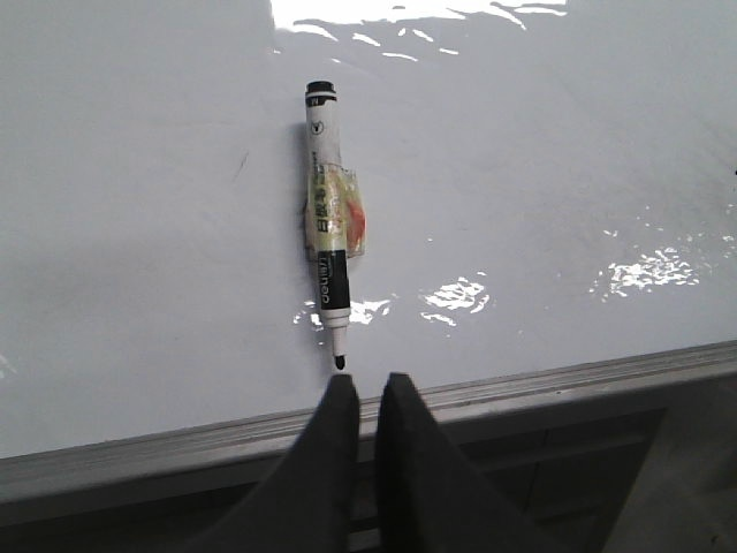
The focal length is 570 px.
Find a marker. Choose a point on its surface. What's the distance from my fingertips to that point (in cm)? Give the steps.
Where the fingertips would meet: at (367, 414), depth ~ 11.6 cm
Marker: at (320, 98), depth ~ 26.6 cm
Forward = object depth - fingertip depth = 26.6 - 11.6 = 15.0 cm
Right of the fingertips ~ -2.2 cm
Down from the fingertips ~ -10.5 cm
Straight-line distance = sqrt(forward**2 + right**2 + down**2) = sqrt(15.0**2 + (-2.2)**2 + (-10.5)**2) = 18.4 cm
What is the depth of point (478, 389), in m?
0.301
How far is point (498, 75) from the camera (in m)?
0.313
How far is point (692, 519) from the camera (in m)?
0.539
